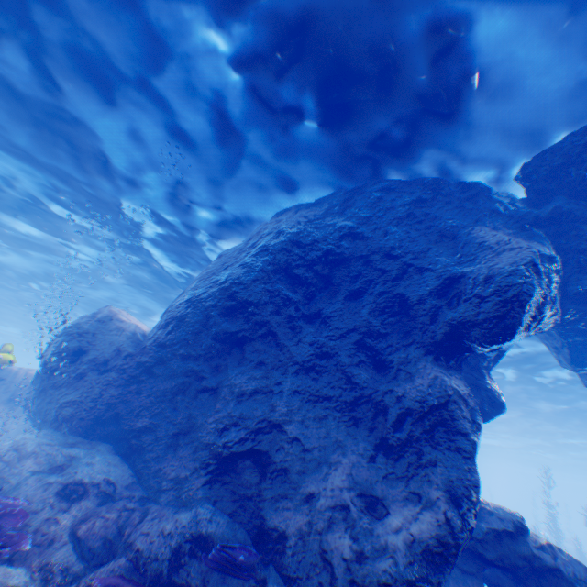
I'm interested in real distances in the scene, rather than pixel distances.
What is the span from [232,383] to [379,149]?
23.3 feet

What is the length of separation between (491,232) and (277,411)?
6543 mm

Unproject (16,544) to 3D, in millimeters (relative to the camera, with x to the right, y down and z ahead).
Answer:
(-4180, 3779, 4422)

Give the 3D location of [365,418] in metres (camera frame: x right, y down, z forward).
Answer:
(1.57, 2.74, 6.41)

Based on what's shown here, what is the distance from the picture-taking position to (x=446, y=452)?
211 inches

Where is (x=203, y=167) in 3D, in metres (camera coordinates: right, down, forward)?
(-2.88, -4.01, 9.34)

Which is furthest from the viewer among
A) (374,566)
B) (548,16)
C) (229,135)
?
(229,135)

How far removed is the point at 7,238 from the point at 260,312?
1710 cm

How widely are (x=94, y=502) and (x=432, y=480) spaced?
6.64 m

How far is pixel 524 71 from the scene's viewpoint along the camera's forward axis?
5.82m

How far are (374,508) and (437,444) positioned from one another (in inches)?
63.7

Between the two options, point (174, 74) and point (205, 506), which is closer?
point (205, 506)

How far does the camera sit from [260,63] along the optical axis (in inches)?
259

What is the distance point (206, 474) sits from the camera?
5.98 metres

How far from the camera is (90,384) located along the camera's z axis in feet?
25.3

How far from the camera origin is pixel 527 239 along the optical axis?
7188 millimetres

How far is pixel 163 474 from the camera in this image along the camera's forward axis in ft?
21.2

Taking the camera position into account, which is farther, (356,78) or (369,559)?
(356,78)

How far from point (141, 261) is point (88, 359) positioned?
8.32 m

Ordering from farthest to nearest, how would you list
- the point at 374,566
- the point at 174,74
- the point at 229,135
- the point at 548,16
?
the point at 229,135 > the point at 174,74 > the point at 548,16 > the point at 374,566

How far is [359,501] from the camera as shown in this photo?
518 cm

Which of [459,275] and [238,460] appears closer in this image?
[238,460]

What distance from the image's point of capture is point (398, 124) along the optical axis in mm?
7121
